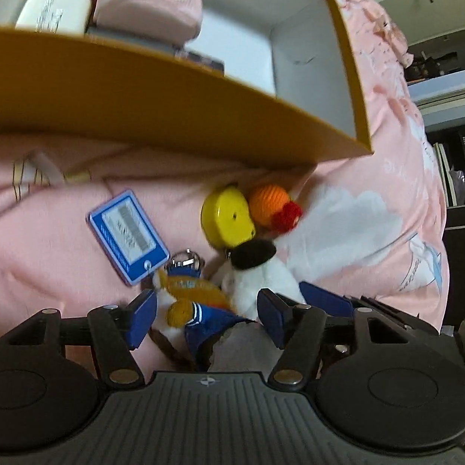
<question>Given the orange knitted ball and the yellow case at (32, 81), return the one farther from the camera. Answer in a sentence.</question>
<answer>Comparing how far the orange knitted ball and the yellow case at (32, 81) are from the camera, the farther is the orange knitted ball.</answer>
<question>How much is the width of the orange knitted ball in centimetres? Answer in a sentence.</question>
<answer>A grasp on the orange knitted ball requires a jaw opening of about 3 centimetres.</answer>
